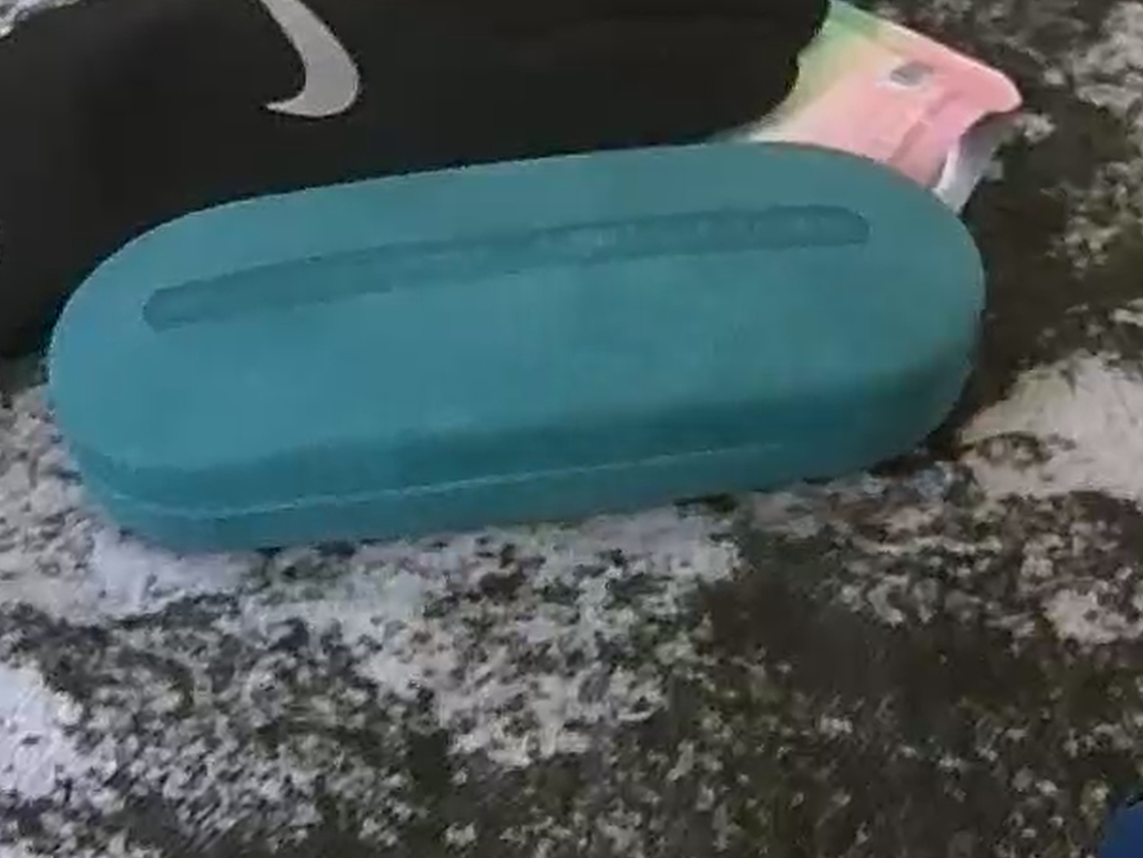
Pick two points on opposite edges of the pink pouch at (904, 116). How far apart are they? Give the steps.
Physical size ≈ 4.5 cm
Edges: (802, 70), (992, 157)
Size in the image = √((992 - 802)² + (157 - 70)²) = 209 px
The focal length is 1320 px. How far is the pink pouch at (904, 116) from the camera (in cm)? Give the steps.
Depth = focal length × physical size / size in the image = 1320 × 4.5 / 209 = 28.4 cm
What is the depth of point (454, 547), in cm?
21.8
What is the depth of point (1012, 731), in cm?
18.4
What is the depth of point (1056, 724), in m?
0.184
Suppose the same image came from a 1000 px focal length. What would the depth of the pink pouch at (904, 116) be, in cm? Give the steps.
Depth = focal length × physical size / size in the image = 1000 × 4.5 / 209 = 21.5 cm
